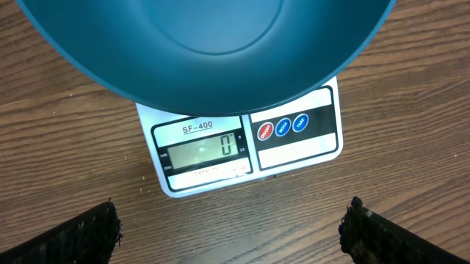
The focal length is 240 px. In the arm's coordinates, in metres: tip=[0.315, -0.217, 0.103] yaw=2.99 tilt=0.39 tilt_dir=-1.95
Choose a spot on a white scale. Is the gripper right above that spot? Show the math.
White scale: pixel (214, 152)
Spot straight below the gripper: (223, 166)
Offset right in the picture ≈ -0.007 m
Offset up in the picture ≈ 0.010 m
Picture right, in the arm's axes = (cos(yaw), sin(yaw)) = (cos(2.99), sin(2.99)) = (-0.989, 0.151)
Picture up, in the arm's axes = (-sin(yaw), cos(yaw)) = (-0.151, -0.989)
Move = offset right · picture right + offset up · picture up = -0.007 · (-0.989, 0.151) + 0.010 · (-0.151, -0.989) = (0.005, -0.011) m
New position = tip + move = (0.315, -0.217) + (0.005, -0.011) = (0.320, -0.228) m
Distance to move = √(0.005² + (-0.011)²) = 0.012 m
Lined up (within 0.02 m)? 0.012 < 0.02, so yes
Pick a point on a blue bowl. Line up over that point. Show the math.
Blue bowl: pixel (211, 58)
Spot straight below the gripper: (223, 166)
Offset right in the picture ≈ -0.009 m
Offset up in the picture ≈ 0.081 m
Picture right, in the arm's axes = (cos(yaw), sin(yaw)) = (cos(2.99), sin(2.99)) = (-0.989, 0.151)
Picture up, in the arm's axes = (-sin(yaw), cos(yaw)) = (-0.151, -0.989)
Move = offset right · picture right + offset up · picture up = -0.009 · (-0.989, 0.151) + 0.081 · (-0.151, -0.989) = (-0.003, -0.081) m
New position = tip + move = (0.315, -0.217) + (-0.003, -0.081) = (0.312, -0.298) m
Distance to move = √((-0.003)² + (-0.081)²) = 0.081 m
Lined up before moving (within 0.02 m)? 0.081 ≥ 0.02, so no
